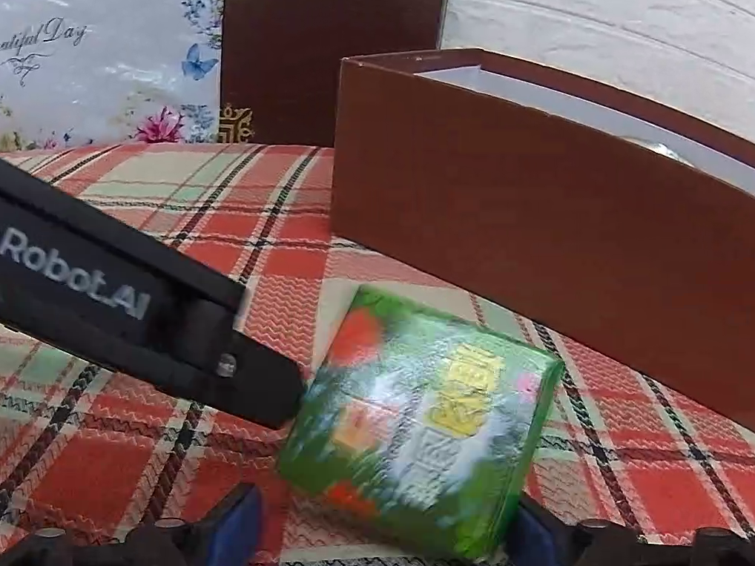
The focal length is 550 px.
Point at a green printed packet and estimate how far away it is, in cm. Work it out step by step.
Location: (420, 432)
Edges: (377, 531), (464, 320)
Size in the image = sqrt((464 - 377)^2 + (531 - 320)^2) = 228 px
Physical size ≈ 5.5 cm
Depth = focal length * physical size / size in the image = 550 * 5.5 / 228 = 13.3 cm
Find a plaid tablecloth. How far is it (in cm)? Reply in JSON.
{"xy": [5, 461], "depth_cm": 15.6}
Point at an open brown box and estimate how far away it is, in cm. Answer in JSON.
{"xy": [584, 261], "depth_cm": 24.0}
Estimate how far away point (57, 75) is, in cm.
45.3
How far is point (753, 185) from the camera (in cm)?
31.1
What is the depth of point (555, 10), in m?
0.45
